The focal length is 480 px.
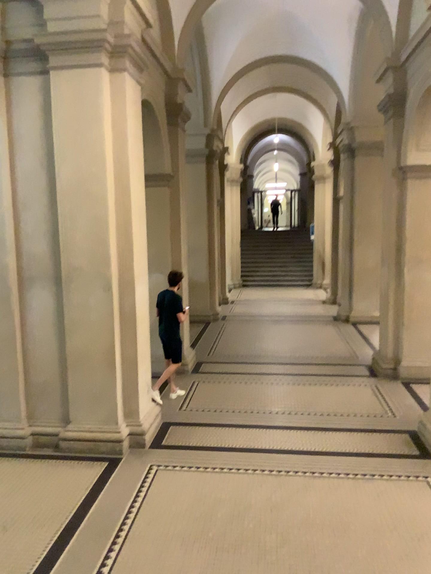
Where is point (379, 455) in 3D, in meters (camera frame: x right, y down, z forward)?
(1.69, 1.76, 4.94)

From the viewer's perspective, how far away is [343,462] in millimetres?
4809

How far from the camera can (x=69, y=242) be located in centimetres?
484

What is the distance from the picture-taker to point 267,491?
4.29m

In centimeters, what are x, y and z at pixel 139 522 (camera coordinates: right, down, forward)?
(-62, 191, 384)

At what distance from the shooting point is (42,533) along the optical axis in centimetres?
372

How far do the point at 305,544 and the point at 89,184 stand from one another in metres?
3.77

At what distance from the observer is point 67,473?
4652 millimetres

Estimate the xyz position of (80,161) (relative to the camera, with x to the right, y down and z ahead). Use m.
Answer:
(-1.38, -1.26, 4.83)

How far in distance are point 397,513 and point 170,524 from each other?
6.11 ft

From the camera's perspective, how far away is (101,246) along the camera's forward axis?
4.89 m

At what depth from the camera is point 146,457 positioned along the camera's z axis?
193 inches

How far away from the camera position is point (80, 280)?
4.88 metres

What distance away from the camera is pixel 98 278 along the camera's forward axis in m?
4.91
